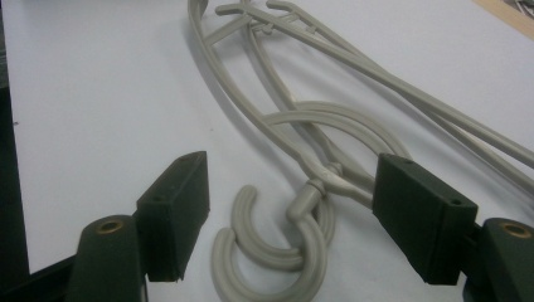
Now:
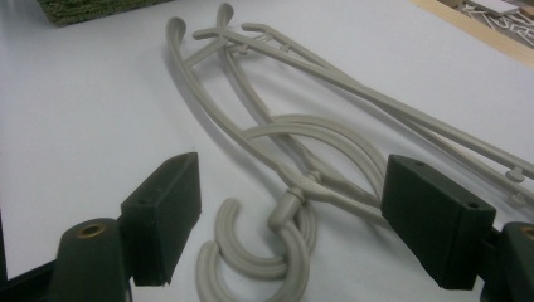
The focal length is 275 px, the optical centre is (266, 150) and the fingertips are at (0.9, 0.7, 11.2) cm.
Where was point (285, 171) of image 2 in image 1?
[306, 161]
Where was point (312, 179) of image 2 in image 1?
[334, 171]
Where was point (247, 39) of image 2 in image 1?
[272, 18]
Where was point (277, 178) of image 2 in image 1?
[298, 167]
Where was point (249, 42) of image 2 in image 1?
[274, 20]
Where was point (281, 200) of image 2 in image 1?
[301, 192]
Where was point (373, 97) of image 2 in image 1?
[396, 86]
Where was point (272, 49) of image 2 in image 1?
[298, 30]
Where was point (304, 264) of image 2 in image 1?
[321, 259]
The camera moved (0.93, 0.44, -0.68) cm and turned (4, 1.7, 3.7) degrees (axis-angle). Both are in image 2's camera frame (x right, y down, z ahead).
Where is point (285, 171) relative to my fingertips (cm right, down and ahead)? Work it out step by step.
Match in image 1: (306, 161)
Lens distortion: small
Without the rotation = (306, 161) rotated by (-4, -1.7, -3.7) degrees = (299, 178)
Shift in x = 299 - 285 = 14 px
Pixels from centre = 299 - 266 = 33 px
Depth = (focal length * move right - pixels from centre * move ahead) / shift = (275 * 0.93 - 33 * (-0.68)) / 14 = (255.75 - (-22.44)) / 14 = 278.19 / 14 = 19.9 cm
Right of the camera = (x - centre x) * depth / focal length = (285 - 266) * 19.9 / 275 = 1.4 cm
Down from the camera = (y - centre y) * depth / focal length = (171 - 150) * 19.9 / 275 = 1.5 cm
Offset = (right, down, depth) - fingertips = (1.4, 1.5, 19.9) - (0.9, 0.7, 11.2) = (0.5, 0.8, 8.7) cm
Between the fingers? no
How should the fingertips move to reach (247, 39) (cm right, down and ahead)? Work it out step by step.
Match in image 1: (272, 18)
Lens distortion: small
Without the rotation = (272, 18) rotated by (-4, -1.7, -3.7) degrees = (256, 41)
Shift in x = 256 - 247 = 9 px, too small to triangulate
Depth by eye: about 27.7 cm
Right of the camera = (x - centre x) * depth / focal length = (247 - 266) * 27.7 / 275 = -1.9 cm
Down from the camera = (y - centre y) * depth / focal length = (39 - 150) * 27.7 / 275 = -11.2 cm
Offset = (right, down, depth) - fingertips = (-1.9, -11.2, 27.7) - (0.9, 0.7, 11.2) = (-2.8, -11.9, 16.5) cm
Between the fingers? no
